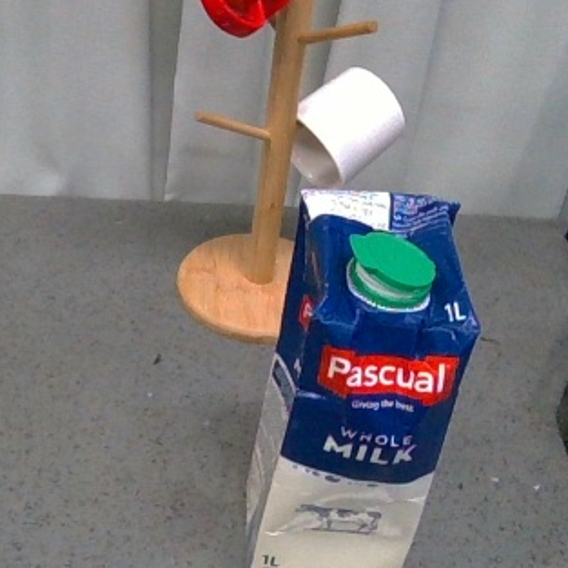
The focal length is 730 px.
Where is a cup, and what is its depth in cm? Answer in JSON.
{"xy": [352, 118], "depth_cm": 50.4}
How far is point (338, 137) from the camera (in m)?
0.500
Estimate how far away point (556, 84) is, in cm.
64.1
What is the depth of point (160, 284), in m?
0.590
